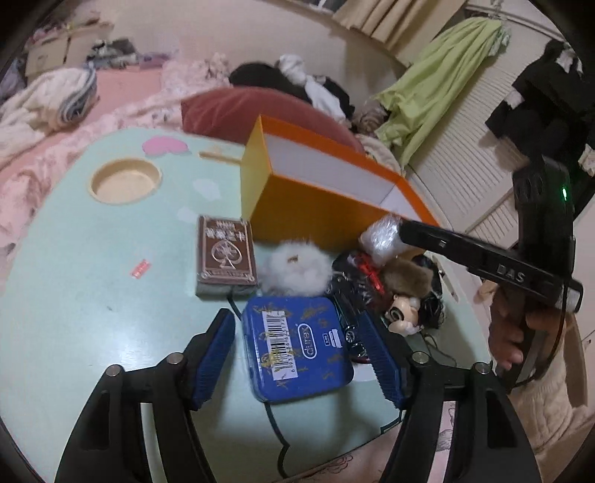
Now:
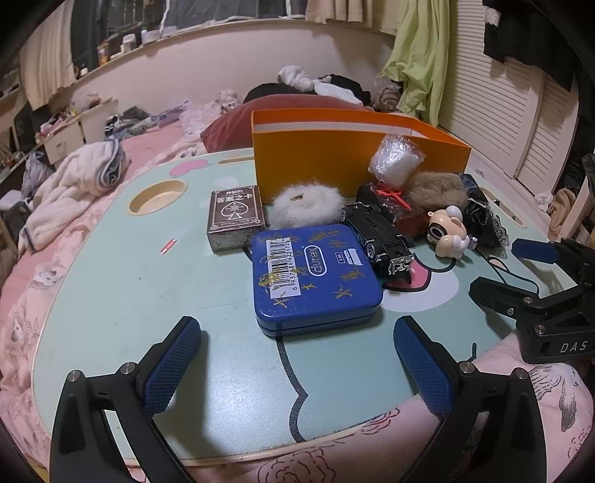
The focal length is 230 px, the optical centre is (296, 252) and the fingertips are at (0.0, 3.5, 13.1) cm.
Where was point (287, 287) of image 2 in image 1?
[286, 369]
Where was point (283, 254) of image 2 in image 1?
[280, 332]
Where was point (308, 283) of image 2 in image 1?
[303, 366]
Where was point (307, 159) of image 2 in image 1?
[308, 212]
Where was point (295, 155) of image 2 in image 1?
[299, 205]
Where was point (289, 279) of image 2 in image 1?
[287, 361]
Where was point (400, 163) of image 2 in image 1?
[389, 249]
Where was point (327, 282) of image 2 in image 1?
[317, 364]
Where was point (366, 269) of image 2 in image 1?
[344, 351]
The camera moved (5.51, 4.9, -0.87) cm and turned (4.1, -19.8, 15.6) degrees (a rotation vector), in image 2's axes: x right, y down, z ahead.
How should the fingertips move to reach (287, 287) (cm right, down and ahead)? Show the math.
In image 1: (286, 369)
Lens distortion: small
Corrected for the turn = (286, 369) rotated by (-4.1, 19.8, -15.6) degrees = (407, 387)
Parallax in x = 407 - 287 = 120 px
Pixels from centre = 407 - 296 = 111 px
Depth = (focal length × move right - pixels from centre × move ahead) / parallax = (230 × 5.51 - 111 × (-0.87)) / 120 = (1267.3 - (-96.57)) / 120 = 1363.87 / 120 = 11.4 cm
Right of the camera = (x - centre x) × depth / focal length = (287 - 296) × 11.4 / 230 = -0.4 cm
Down from the camera = (y - centre y) × depth / focal length = (287 - 252) × 11.4 / 230 = 1.7 cm
Offset = (right, down, depth) - fingertips = (-0.4, 1.7, 11.4) - (0.0, 3.5, 13.1) = (-0.4, -1.8, -1.7) cm
Between the fingers? no
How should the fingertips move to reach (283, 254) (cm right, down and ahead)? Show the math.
In image 1: (280, 332)
Lens distortion: small
Corrected for the turn = (280, 332) rotated by (-4.1, 19.8, -15.6) degrees = (388, 346)
Parallax in x = 388 - 283 = 105 px
Pixels from centre = 388 - 296 = 92 px
Depth = (focal length × move right - pixels from centre × move ahead) / parallax = (230 × 5.51 - 92 × (-0.87)) / 105 = (1267.3 - (-80.04)) / 105 = 1347.34 / 105 = 12.8 cm
Right of the camera = (x - centre x) × depth / focal length = (283 - 296) × 12.8 / 230 = -0.7 cm
Down from the camera = (y - centre y) × depth / focal length = (254 - 252) × 12.8 / 230 = 0.1 cm
Offset = (right, down, depth) - fingertips = (-0.7, 0.1, 12.8) - (0.0, 3.5, 13.1) = (-0.7, -3.4, -0.3) cm
Between the fingers? no
